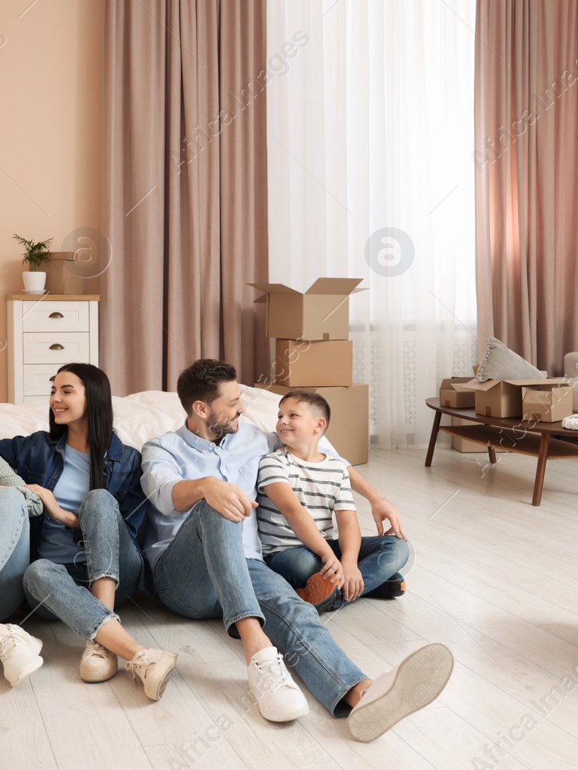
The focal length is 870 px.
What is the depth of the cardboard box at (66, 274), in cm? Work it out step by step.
Endpoints: (46, 278), (98, 278)
Real span ≈ 26.8 cm
Apparent span = 98 - 46 = 52 px
Distance from the camera = focal length * real span / apparent span = 870 * 26.8 / 52 = 448.4 cm
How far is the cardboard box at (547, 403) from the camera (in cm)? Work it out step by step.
Endpoints: (522, 403), (572, 403)
Real span ≈ 21.1 cm
Apparent span = 572 - 522 = 50 px
Distance from the camera = focal length * real span / apparent span = 870 * 21.1 / 50 = 367.1 cm
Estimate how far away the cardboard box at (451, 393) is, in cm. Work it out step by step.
Endpoints: (438, 393), (474, 393)
Real span ≈ 17.6 cm
Apparent span = 474 - 438 = 36 px
Distance from the camera = focal length * real span / apparent span = 870 * 17.6 / 36 = 425.3 cm
